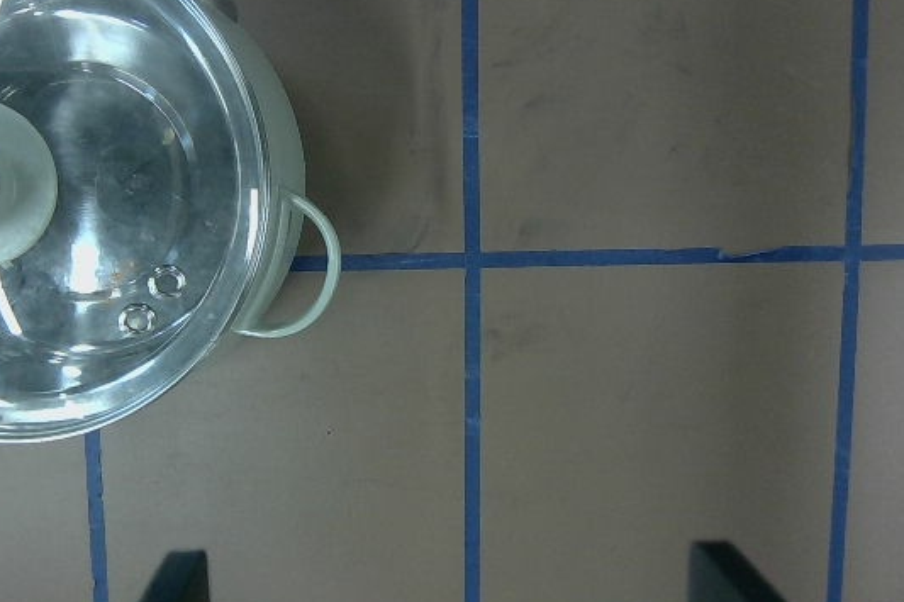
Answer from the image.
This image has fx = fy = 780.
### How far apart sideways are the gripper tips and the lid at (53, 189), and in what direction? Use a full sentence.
Measured sideways from the fingers, the position of the lid at (53, 189) is 15.1 cm to the left.

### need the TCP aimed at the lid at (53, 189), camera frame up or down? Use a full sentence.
To be aimed dead at the lid at (53, 189), I should move in my camera view up.

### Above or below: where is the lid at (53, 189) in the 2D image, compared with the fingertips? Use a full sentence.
In the 2D image, the lid at (53, 189) is above the fingertips.

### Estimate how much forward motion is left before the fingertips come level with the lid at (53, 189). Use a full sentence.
The approach-axis offset between the TCP and the lid at (53, 189) is 17.8 cm.

